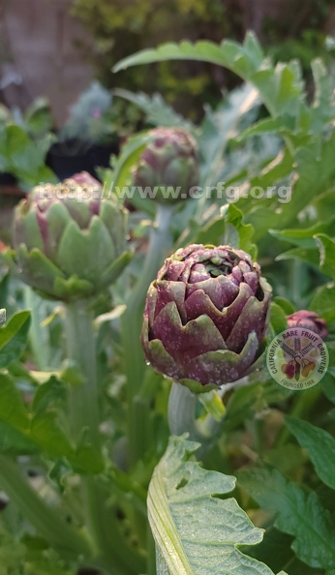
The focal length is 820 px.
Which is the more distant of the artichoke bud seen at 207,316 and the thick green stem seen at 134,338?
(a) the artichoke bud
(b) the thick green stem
(b)
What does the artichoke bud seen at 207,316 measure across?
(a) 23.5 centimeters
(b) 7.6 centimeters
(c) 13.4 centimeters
(b)
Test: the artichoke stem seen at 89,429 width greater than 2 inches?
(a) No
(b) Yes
(a)
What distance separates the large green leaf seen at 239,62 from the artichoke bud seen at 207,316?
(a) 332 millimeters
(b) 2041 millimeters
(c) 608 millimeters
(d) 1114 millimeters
(a)
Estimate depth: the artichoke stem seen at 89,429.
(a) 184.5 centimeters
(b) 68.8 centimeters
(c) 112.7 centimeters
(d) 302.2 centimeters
(b)
